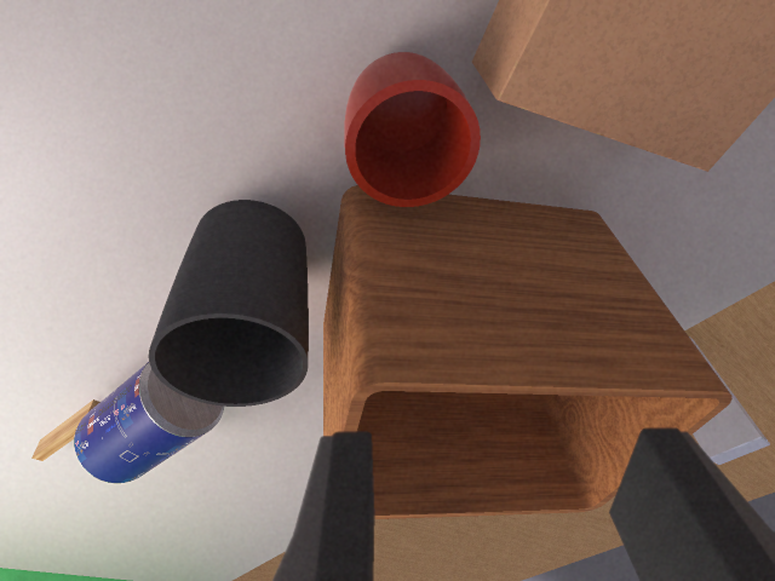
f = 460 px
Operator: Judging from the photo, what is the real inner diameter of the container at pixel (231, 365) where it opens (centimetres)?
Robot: 7.6
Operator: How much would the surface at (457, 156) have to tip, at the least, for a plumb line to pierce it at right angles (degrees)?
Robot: 89
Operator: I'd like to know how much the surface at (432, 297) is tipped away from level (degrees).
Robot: 90
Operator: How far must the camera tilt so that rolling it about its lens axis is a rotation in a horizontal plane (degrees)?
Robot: 45
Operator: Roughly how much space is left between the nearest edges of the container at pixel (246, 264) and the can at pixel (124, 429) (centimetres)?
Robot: 8.8
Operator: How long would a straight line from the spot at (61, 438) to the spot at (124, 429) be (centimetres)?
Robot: 13.7
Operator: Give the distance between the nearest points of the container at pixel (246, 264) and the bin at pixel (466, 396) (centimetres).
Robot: 1.6
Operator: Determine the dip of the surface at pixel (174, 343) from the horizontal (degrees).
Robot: 89
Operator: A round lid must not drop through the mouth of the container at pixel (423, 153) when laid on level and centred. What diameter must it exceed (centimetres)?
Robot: 5.8
